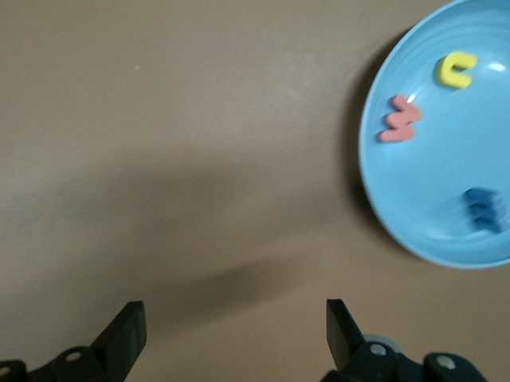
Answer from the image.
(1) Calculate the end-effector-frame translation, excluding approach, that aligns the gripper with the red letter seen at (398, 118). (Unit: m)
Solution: right by 0.117 metres; up by 0.106 metres
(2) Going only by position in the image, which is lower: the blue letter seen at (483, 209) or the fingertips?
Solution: the fingertips
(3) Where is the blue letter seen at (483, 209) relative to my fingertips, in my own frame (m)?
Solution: right by 0.192 metres; up by 0.036 metres; forward by 0.083 metres
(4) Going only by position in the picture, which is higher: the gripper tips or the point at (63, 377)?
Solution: the gripper tips
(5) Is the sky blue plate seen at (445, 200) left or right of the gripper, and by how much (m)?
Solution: right by 0.164 metres
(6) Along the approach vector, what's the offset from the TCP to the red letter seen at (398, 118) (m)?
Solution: roughly 0.075 metres
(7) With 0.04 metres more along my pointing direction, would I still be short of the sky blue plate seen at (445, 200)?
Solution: yep
